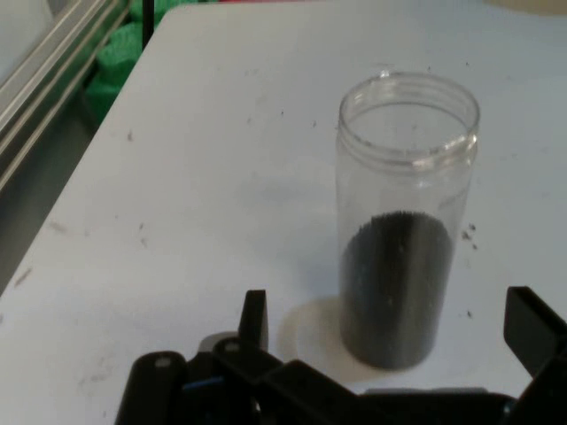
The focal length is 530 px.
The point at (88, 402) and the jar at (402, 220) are 9.7 inches apart.
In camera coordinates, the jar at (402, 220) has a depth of 10.0 inches.
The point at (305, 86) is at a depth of 23.8 inches.
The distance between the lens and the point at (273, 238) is 17.6 inches.
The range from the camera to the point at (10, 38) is 29.7 inches.
